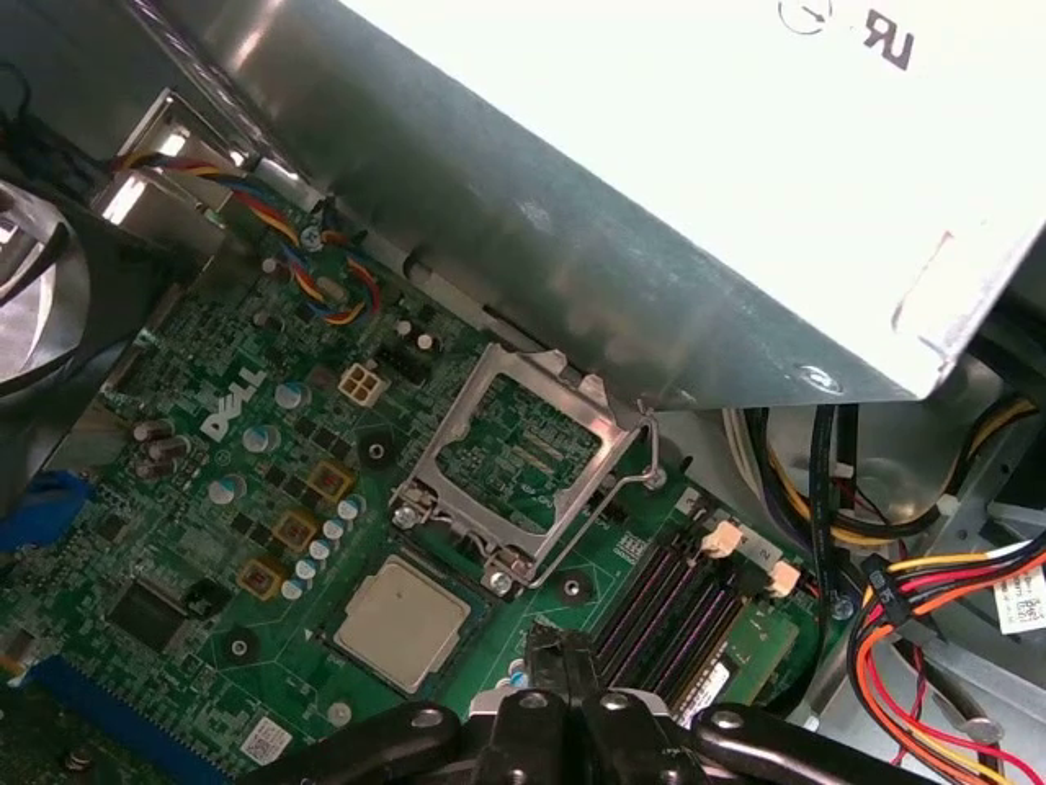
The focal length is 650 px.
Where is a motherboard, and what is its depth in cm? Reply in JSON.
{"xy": [247, 493], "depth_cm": 20.6}
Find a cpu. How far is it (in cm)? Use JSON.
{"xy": [401, 622], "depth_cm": 19.8}
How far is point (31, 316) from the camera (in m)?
0.144
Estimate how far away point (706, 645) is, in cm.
19.9
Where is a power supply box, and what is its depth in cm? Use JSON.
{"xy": [656, 182], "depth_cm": 6.6}
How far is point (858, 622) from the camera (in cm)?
18.2
